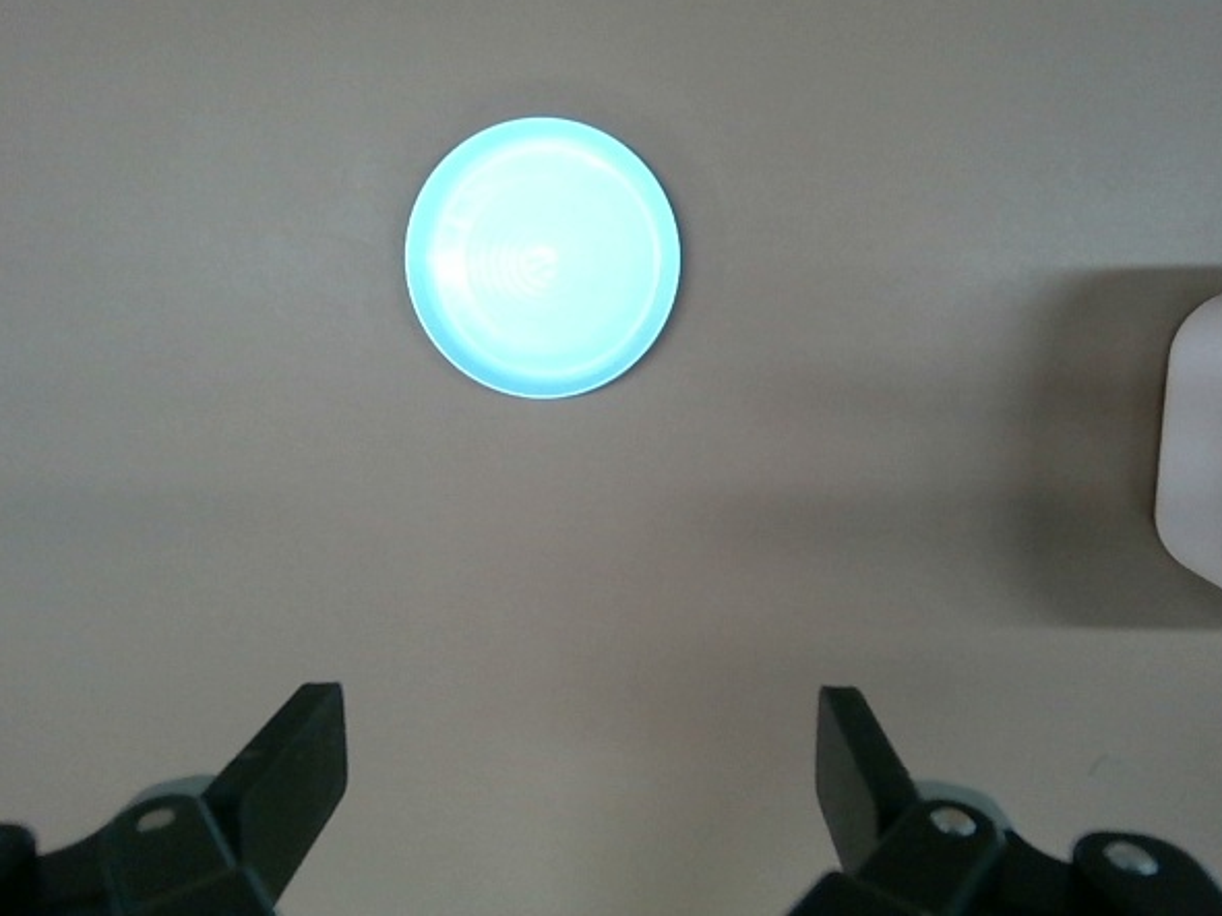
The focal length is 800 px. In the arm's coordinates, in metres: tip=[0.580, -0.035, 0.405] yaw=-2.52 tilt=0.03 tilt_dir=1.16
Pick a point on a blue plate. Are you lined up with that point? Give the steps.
Blue plate: at (544, 234)
Spot straight below the gripper: (633, 456)
Offset right in the image ≈ -0.058 m
Offset up in the image ≈ 0.155 m
Image right, in the arm's axes = (cos(yaw), sin(yaw)) = (cos(-2.52), sin(-2.52)) = (-0.813, -0.582)
Image up, in the arm's axes = (-sin(yaw), cos(yaw)) = (0.582, -0.813)
Move = offset right × image right + offset up × image up = -0.058 × (-0.813, -0.582) + 0.155 × (0.582, -0.813) = (0.137, -0.092) m
Goal = tip + move = (0.580, -0.035) + (0.137, -0.092) = (0.717, -0.127) m
Distance to move = √(0.137² + (-0.092)²) = 0.165 m
Lined up (within 0.02 m)? 0.165 ≥ 0.02, so no
